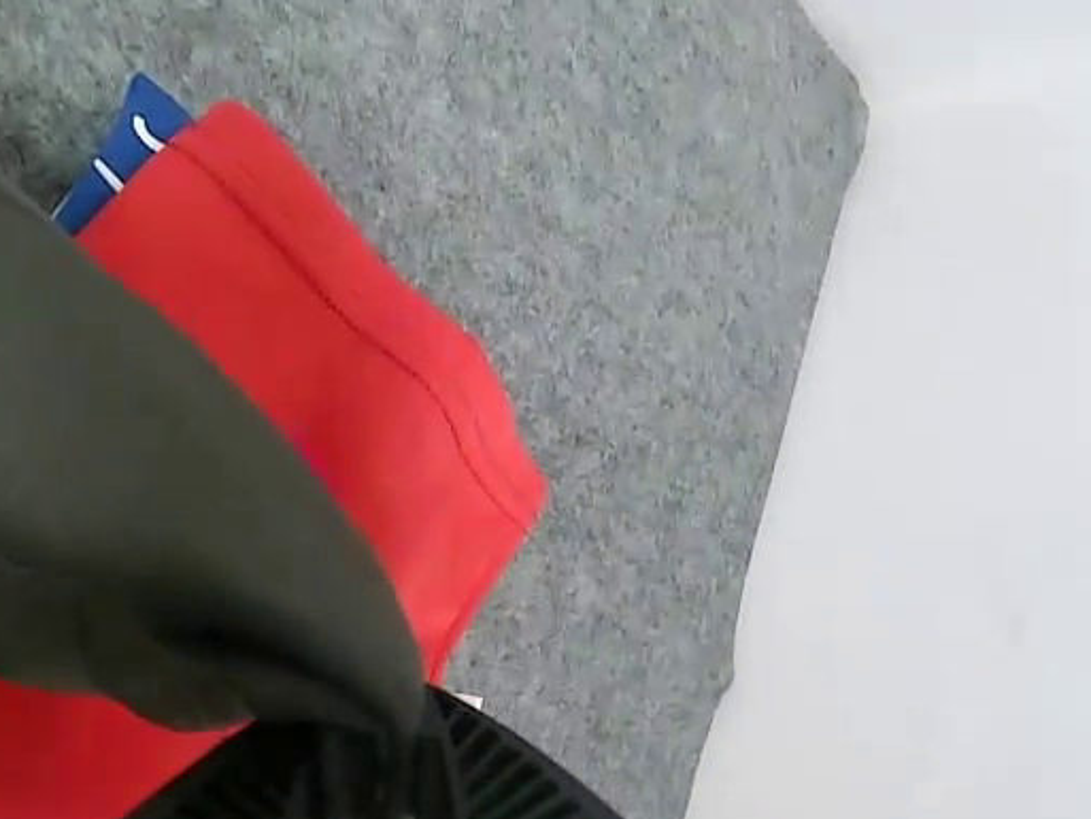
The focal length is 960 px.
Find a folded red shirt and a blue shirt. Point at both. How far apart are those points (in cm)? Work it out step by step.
Folded red shirt: at (322, 426), depth ~ 23.3 cm
Blue shirt: at (120, 147), depth ~ 21.7 cm
Difference in the image plane ~ 7.5 cm
Depth difference = 23.3 - 21.7 = 1.6 cm
Straight-line distance = sqrt(difference in the image plane**2 + depth difference**2) = sqrt(7.5**2 + 1.6**2) = 7.7 cm
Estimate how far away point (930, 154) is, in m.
0.41
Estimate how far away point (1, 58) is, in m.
0.21
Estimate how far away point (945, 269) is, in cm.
40.0
